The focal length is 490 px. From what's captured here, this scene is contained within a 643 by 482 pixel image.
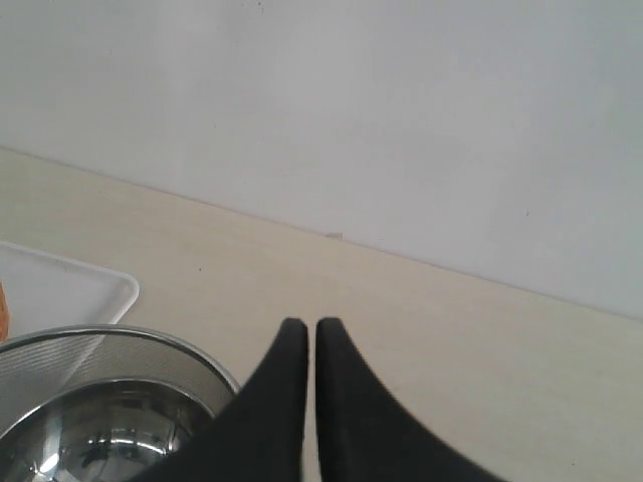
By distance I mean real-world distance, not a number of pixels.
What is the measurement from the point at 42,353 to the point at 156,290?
0.586 ft

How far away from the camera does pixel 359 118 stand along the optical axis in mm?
554

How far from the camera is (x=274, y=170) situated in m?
0.620

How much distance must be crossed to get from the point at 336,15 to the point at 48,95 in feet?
1.310

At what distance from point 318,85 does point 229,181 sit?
183mm

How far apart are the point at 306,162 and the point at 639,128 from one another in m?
0.346

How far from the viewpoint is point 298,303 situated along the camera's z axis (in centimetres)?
53.5

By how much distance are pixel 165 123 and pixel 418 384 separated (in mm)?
429

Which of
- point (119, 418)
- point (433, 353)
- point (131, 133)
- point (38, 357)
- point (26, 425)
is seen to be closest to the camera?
point (26, 425)

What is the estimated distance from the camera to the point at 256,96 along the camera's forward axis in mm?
574

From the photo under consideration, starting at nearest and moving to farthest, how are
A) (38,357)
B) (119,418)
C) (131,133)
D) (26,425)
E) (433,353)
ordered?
(26,425), (119,418), (38,357), (433,353), (131,133)

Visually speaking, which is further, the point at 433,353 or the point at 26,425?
the point at 433,353

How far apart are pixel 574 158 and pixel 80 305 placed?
512 millimetres

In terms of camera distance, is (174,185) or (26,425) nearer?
(26,425)

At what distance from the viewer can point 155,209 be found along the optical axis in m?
0.660

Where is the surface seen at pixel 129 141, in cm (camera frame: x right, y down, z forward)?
(-25.2, -10.4, 65.5)

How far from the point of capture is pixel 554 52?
468 millimetres

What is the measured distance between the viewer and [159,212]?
65.6 cm

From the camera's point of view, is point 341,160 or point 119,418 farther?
point 341,160

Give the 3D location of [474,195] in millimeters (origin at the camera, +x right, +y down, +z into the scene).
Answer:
(176, -29, 567)

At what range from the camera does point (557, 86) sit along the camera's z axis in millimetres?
483

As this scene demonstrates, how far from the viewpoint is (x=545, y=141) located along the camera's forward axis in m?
0.513

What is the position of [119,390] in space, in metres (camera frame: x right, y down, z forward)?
(-0.126, 0.106, 0.312)
